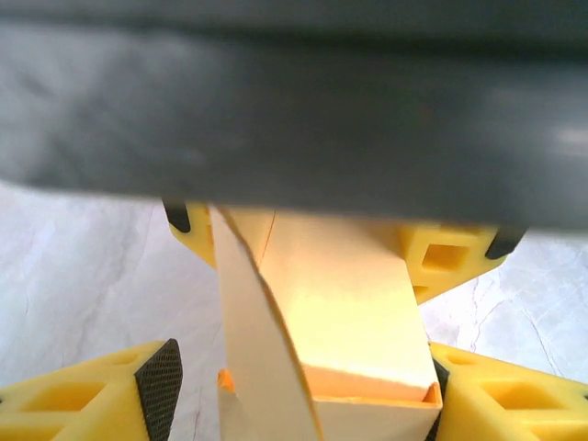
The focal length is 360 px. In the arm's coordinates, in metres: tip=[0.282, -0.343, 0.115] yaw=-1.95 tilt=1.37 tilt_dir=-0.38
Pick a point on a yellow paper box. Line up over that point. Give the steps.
Yellow paper box: at (329, 356)
Where the gripper would land: (291, 358)
Gap right in the image ≈ 0.008 m
Gap up in the image ≈ -0.014 m
Image right, in the arm's axes = (cos(yaw), sin(yaw)) = (cos(-1.95), sin(-1.95)) = (-0.370, -0.929)
Image up, in the arm's axes = (-sin(yaw), cos(yaw)) = (0.929, -0.370)
Move = gap right × image right + gap up × image up = 0.008 × (-0.370, -0.929) + (-0.014) × (0.929, -0.370) = (-0.016, -0.002) m
Target = tip + move = (0.282, -0.343) + (-0.016, -0.002) = (0.266, -0.345) m
Distance to move = √((-0.016)² + (-0.002)²) = 0.016 m
Lined up before the move (within 0.02 m)? 0.016 < 0.02, so yes
